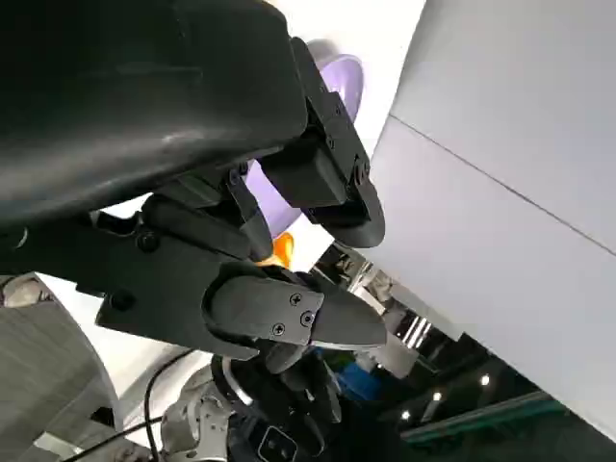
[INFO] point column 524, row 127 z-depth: 0.450 m
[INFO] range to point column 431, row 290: 0.674 m
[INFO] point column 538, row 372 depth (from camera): 0.632 m
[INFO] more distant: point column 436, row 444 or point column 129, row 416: Point column 436, row 444
